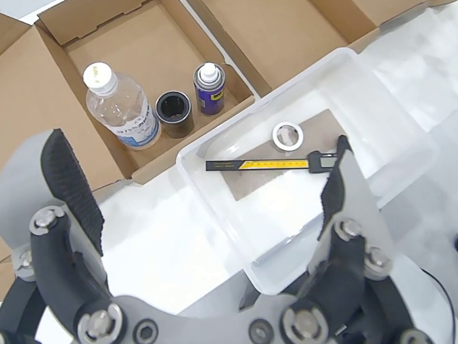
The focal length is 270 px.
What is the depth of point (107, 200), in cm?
41.9
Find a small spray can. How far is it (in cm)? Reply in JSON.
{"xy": [210, 95], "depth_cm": 37.6}
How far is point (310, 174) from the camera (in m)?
0.430
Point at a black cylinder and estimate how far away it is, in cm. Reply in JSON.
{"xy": [175, 112], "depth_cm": 41.0}
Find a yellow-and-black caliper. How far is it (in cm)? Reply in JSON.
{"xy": [267, 165], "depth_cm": 42.3}
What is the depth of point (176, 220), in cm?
41.2
